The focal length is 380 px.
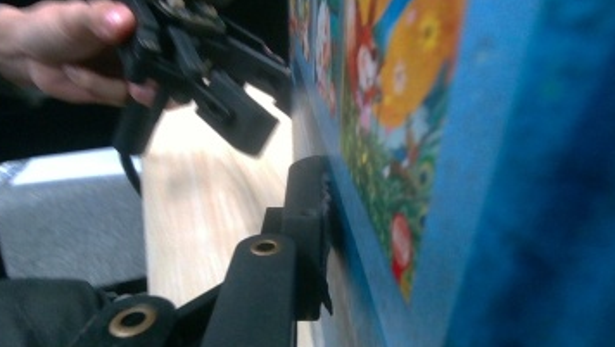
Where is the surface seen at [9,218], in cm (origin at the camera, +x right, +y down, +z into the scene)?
(-101.7, 15.3, 129.1)

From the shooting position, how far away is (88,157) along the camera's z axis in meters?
1.462

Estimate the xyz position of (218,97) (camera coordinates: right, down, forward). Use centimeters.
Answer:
(-4.2, -3.6, 17.7)

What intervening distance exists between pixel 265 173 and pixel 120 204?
1.203 meters

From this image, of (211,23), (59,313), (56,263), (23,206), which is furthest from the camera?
(23,206)

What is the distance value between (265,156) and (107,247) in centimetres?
103.0

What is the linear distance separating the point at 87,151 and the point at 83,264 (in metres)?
0.487

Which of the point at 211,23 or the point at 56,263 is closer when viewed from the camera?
the point at 211,23

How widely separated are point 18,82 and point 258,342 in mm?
299

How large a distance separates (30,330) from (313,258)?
0.987 ft

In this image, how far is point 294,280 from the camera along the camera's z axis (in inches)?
2.74

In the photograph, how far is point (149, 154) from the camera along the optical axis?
13.92 inches

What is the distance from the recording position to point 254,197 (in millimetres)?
301

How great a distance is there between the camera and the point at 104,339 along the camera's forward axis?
2.33 inches

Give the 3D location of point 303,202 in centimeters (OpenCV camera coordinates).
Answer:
(-0.1, 0.8, 9.8)

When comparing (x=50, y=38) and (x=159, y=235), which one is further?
(x=159, y=235)

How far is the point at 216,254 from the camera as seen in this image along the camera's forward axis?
24.8cm

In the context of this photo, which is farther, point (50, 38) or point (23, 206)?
point (23, 206)

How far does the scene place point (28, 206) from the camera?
1342 mm

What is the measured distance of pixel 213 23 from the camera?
0.233 m

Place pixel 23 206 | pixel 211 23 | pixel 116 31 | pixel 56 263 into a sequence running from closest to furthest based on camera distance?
1. pixel 116 31
2. pixel 211 23
3. pixel 56 263
4. pixel 23 206

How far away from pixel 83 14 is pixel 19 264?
1.215 metres

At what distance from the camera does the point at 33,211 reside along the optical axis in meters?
1.318
